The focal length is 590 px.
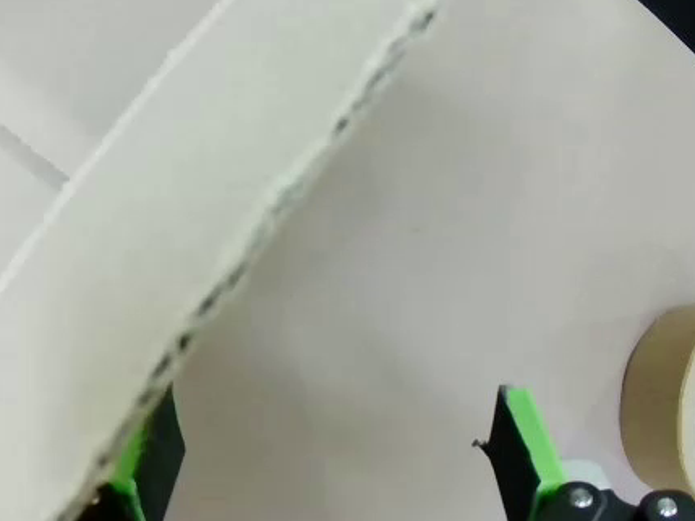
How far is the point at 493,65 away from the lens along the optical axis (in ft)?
0.95

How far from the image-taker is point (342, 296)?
26.1 centimetres

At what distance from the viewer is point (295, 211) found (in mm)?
263

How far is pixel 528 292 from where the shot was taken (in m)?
0.28

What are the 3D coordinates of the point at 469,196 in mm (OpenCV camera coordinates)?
(60, -31, 278)

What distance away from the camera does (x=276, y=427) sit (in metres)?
0.25

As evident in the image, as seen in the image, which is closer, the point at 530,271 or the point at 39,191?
the point at 39,191

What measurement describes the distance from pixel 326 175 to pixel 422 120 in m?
0.06

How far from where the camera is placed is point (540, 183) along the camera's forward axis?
0.938ft

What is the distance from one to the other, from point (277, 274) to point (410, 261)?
62mm

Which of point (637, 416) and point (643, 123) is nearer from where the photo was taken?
point (637, 416)

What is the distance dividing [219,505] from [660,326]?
0.24m

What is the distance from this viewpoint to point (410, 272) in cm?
26.8

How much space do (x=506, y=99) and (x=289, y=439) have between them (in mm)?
201

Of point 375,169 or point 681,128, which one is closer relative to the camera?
point 375,169

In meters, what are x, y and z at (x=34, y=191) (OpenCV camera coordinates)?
(-0.144, -0.031, 0.239)

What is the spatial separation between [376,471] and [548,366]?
0.10 meters

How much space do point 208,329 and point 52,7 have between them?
0.605 feet

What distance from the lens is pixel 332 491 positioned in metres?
0.25

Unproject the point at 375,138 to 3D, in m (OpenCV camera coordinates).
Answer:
(0.014, -0.059, 0.274)

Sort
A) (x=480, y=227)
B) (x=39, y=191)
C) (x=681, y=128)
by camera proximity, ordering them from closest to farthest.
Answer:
(x=39, y=191) → (x=480, y=227) → (x=681, y=128)

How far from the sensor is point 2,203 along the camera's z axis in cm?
23.6

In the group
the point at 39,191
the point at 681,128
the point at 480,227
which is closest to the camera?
the point at 39,191
